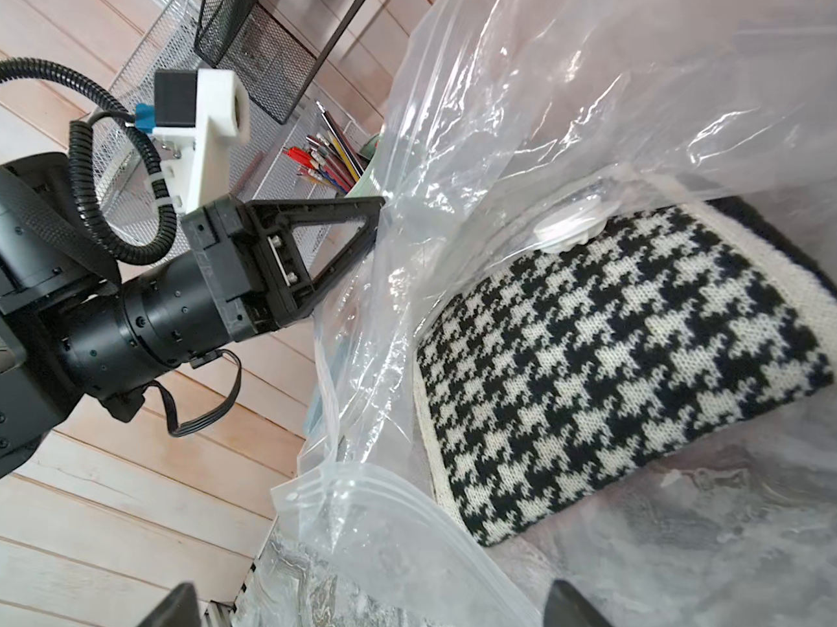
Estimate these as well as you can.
Camera-to-houndstooth blanket range? No need to be exact.
222 mm

narrower than 52 mm, the houndstooth blanket?
no

I need the actual distance from the round white valve @ x=569, y=226 to the houndstooth blanket @ x=619, y=353, not the on-screen one. No need to be exact.
84 mm

